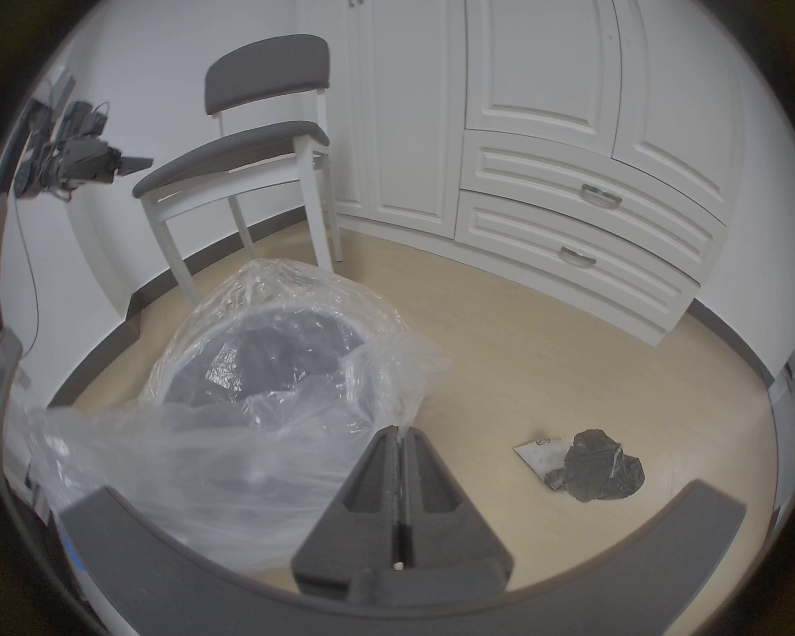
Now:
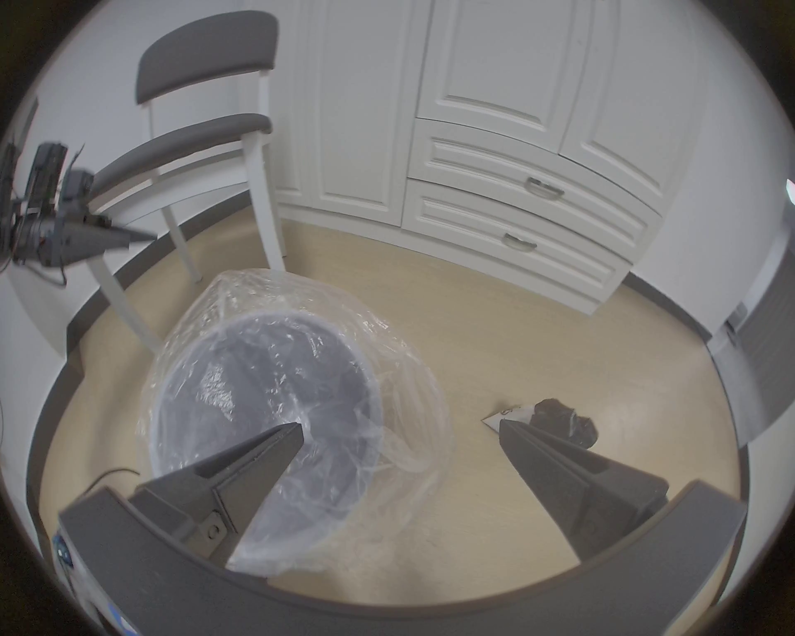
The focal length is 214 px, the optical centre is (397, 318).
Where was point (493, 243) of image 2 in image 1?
[549, 258]
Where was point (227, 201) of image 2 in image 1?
[295, 210]
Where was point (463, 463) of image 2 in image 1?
[481, 491]
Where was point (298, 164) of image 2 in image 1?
[358, 178]
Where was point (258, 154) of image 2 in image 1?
[308, 156]
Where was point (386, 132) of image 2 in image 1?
[438, 145]
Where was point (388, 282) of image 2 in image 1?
[435, 292]
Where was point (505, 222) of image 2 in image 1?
[561, 234]
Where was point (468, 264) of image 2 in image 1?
[522, 280]
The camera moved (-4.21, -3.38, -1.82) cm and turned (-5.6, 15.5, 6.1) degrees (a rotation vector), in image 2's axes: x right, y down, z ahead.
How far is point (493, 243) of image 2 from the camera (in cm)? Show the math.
Same point in image 1: (549, 258)
Lens distortion: too large to triangulate
Depth by eye ~ 64.0 cm
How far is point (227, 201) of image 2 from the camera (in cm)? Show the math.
Same point in image 1: (295, 210)
Lens distortion: too large to triangulate
Depth by eye ~ 88.4 cm
